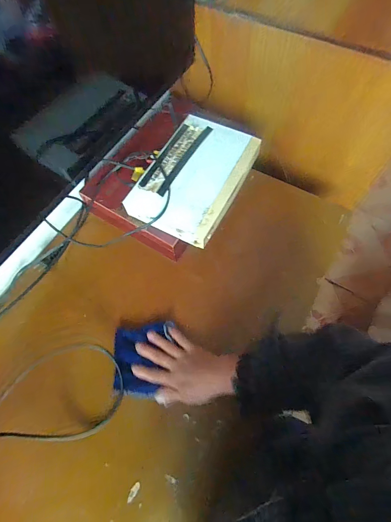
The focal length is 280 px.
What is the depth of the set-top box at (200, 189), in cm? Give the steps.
Edge pixels: (223, 125), (160, 230)
Real size ≈ 23.8 cm
Size in the image = √((223 - 160)² + (230 - 125)²) = 122 px
Distance from the camera = focal length × real size / size in the image = 280 × 23.8 / 122 = 54.6 cm
